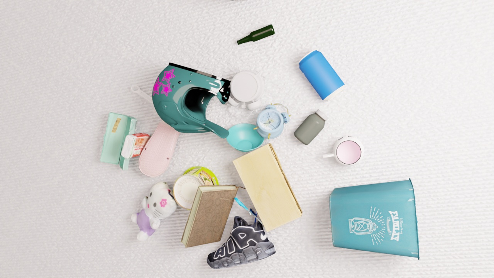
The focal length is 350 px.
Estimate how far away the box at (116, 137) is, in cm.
124.6
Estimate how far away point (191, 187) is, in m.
1.13
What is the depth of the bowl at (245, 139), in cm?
113.8
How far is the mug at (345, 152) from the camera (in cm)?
106.1
